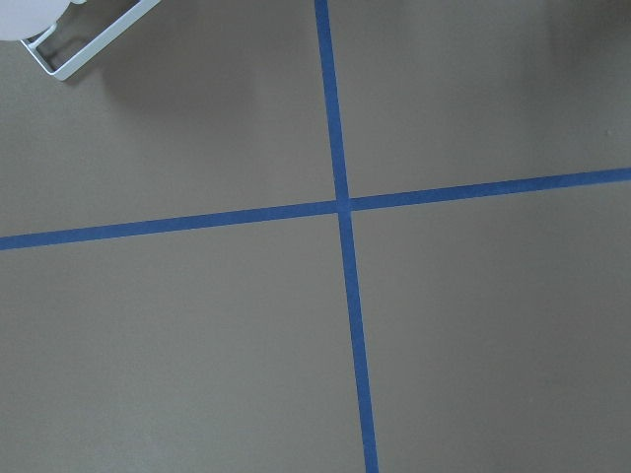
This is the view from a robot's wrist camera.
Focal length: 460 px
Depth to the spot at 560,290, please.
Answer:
353 mm.
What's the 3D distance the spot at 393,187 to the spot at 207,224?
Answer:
146 mm.
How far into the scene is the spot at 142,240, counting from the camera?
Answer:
356 mm.
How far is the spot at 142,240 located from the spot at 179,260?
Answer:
33 mm.
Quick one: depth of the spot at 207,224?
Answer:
355 mm.
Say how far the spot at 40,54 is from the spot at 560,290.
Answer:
440 mm.
